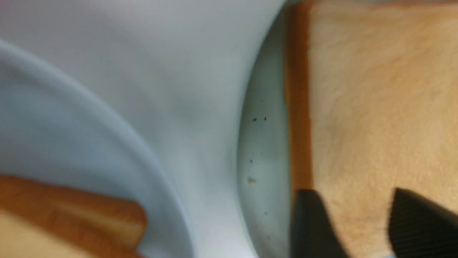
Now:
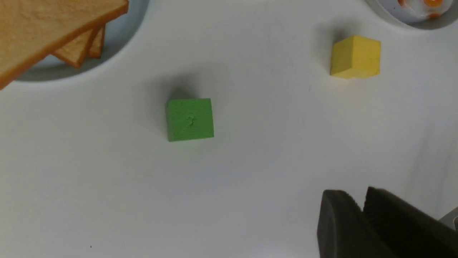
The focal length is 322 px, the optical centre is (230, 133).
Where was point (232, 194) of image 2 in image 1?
out of view
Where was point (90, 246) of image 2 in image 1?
out of view
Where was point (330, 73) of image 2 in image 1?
out of view
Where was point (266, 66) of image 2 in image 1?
out of view
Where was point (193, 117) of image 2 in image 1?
out of view
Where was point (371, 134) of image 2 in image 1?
out of view
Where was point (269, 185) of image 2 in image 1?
out of view
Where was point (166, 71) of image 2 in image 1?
out of view
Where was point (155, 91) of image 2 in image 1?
out of view
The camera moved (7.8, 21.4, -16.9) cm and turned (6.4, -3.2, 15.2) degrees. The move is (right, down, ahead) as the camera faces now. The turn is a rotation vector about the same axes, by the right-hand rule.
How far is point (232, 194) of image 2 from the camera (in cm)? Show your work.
Match in image 1: out of view, so can't triangulate
Estimated depth ~ 30.8 cm
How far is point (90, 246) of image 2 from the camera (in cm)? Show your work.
Match in image 1: out of view, so can't triangulate
Estimated depth ~ 26.6 cm
